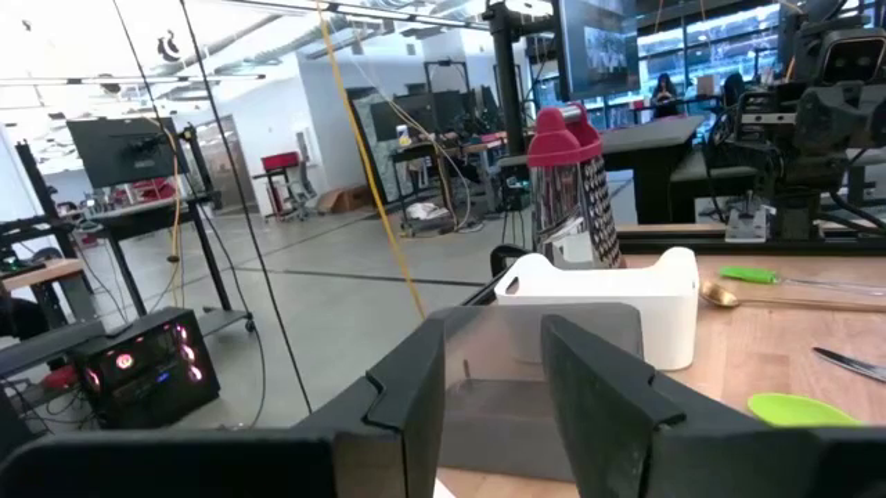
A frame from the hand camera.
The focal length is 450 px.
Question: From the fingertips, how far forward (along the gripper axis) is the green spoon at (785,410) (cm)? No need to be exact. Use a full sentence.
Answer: Only counting the approach direction, the green spoon at (785,410) is forward of the fingertip plane by 18 cm.

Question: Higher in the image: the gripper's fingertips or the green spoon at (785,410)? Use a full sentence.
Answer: The gripper's fingertips are higher in the image.

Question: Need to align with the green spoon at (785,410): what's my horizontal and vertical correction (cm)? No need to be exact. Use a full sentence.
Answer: To center the green spoon at (785,410) on the tool axis, the gripper moves 25 cm right and 17 cm down.

